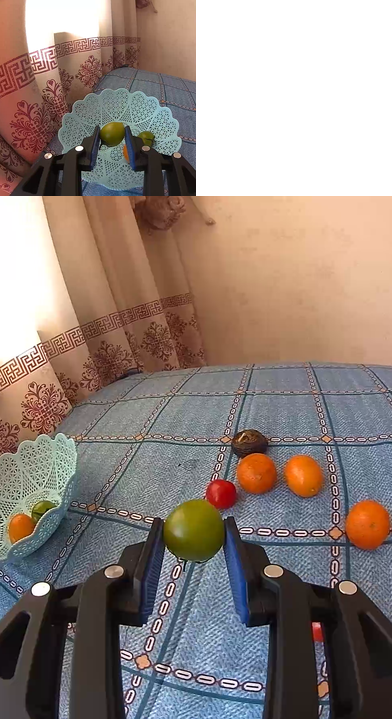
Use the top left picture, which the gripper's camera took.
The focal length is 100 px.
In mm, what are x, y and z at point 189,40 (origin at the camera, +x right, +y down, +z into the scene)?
(902, -623, 622)

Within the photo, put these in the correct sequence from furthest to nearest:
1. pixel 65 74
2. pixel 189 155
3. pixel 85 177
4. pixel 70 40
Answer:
pixel 65 74, pixel 70 40, pixel 189 155, pixel 85 177

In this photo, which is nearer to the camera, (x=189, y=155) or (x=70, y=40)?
(x=189, y=155)

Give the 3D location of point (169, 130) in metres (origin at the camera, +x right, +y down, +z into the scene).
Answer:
(0.134, 0.061, 0.158)

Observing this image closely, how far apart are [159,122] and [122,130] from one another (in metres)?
0.13

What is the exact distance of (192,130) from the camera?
177 mm

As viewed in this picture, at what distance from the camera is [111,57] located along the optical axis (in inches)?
19.87

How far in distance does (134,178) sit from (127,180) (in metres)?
0.01

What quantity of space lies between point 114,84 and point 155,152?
0.34 meters

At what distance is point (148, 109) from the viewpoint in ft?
0.72

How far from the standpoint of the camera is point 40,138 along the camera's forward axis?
0.18m

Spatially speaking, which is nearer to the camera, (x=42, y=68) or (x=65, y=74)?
(x=42, y=68)

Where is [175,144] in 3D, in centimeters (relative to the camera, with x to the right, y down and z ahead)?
(12.3, 7.5, 12.2)

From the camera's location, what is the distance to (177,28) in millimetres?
643

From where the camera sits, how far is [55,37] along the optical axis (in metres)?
0.28

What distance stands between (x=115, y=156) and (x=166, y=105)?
0.21m

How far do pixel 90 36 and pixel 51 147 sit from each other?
14.50 inches

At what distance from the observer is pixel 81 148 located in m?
0.08

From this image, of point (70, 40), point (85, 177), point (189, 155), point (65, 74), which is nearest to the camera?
point (85, 177)

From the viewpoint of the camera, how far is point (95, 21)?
326 millimetres

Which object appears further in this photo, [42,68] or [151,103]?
[151,103]

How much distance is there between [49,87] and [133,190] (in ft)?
0.84

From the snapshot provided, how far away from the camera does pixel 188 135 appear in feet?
0.55
